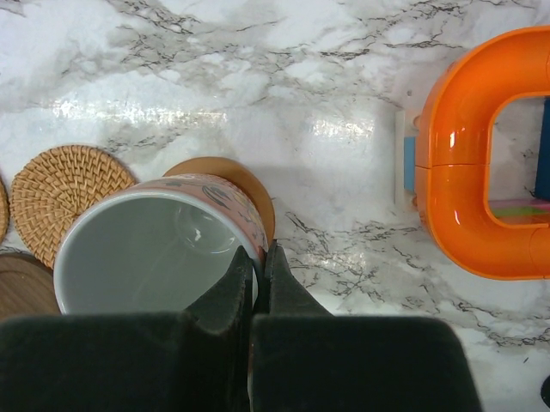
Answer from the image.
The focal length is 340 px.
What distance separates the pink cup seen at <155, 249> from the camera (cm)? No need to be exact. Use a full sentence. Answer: The pink cup seen at <155, 249> has a depth from the camera of 18 cm.
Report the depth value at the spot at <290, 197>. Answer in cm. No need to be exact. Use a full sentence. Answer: In camera coordinates, the spot at <290, 197> has a depth of 24 cm.
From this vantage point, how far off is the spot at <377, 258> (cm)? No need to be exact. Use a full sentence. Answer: The spot at <377, 258> lies at roughly 24 cm from the camera.
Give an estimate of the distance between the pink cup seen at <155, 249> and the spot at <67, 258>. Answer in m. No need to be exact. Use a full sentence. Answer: As the crow flies, the pink cup seen at <155, 249> to the spot at <67, 258> is 0.06 m.
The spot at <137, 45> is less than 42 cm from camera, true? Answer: yes
